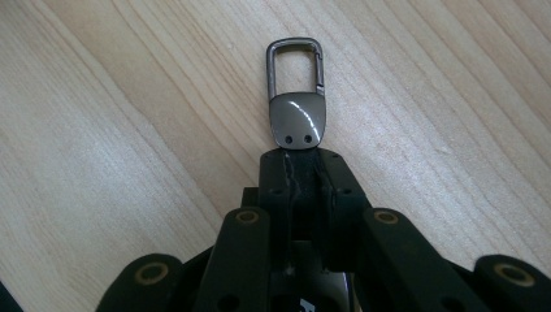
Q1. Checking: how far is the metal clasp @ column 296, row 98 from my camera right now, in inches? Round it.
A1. 3 inches

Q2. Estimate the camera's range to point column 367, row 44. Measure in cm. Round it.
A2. 11 centimeters

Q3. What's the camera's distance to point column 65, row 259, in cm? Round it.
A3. 11 centimeters

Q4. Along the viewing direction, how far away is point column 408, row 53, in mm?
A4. 110 millimeters

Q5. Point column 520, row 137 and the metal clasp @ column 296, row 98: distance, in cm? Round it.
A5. 9 centimeters

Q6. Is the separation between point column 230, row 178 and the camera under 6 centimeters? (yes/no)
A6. no

